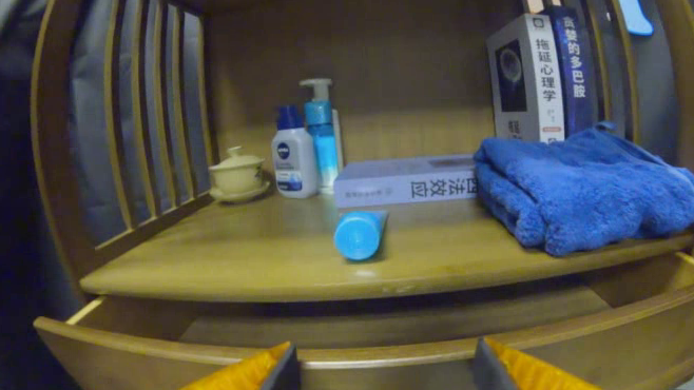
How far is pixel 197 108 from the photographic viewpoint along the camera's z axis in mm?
510

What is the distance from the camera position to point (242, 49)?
0.523 meters

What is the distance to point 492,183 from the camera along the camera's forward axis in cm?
27.5

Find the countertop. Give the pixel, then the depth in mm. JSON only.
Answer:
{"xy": [254, 253], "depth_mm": 277}

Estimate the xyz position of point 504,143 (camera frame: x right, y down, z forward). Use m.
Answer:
(0.148, -0.058, 0.302)

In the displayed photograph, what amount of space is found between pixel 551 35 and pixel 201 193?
0.537m

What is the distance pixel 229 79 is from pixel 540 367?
0.597 metres

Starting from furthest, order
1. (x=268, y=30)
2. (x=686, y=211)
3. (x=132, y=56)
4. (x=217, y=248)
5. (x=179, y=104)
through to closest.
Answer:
(x=268, y=30) > (x=179, y=104) > (x=132, y=56) > (x=217, y=248) > (x=686, y=211)

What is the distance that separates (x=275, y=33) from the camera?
514mm

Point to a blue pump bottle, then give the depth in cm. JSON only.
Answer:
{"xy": [320, 128], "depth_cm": 46.2}

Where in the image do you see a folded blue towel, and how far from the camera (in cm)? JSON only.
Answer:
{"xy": [589, 191], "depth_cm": 18.3}

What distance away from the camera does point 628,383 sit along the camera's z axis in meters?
0.128

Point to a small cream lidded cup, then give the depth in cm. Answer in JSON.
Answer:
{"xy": [237, 174], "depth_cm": 46.7}

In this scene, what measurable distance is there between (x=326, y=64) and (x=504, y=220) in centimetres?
40.8

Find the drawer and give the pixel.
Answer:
(656,333)

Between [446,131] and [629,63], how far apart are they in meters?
0.317

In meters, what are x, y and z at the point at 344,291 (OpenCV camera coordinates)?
(-0.003, 0.068, 0.207)

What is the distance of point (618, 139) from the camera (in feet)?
0.860

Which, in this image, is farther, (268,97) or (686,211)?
(268,97)

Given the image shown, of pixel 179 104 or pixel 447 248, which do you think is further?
pixel 179 104

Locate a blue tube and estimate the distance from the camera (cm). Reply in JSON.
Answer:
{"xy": [361, 234], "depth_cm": 23.2}

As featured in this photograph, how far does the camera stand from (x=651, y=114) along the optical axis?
540mm

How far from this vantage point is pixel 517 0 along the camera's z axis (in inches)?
17.85
